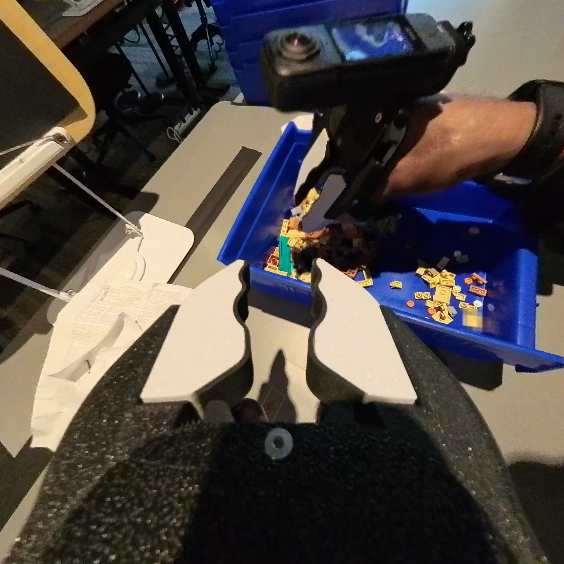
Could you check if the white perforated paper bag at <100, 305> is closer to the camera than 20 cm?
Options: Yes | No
No
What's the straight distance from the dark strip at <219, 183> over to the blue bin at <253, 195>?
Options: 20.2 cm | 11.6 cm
20.2 cm
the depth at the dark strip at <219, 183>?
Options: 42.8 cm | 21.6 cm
42.8 cm
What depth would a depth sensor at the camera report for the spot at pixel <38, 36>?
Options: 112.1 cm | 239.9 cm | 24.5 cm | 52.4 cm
24.5 cm
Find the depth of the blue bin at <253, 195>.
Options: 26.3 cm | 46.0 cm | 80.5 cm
26.3 cm
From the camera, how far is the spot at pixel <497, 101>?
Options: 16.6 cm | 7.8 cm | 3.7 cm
16.6 cm
